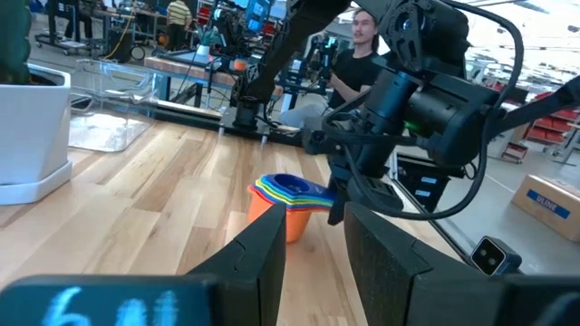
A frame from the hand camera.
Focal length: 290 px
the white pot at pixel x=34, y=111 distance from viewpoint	0.31 metres.
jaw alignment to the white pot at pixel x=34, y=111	0.28 metres left, 0.00 metres up.
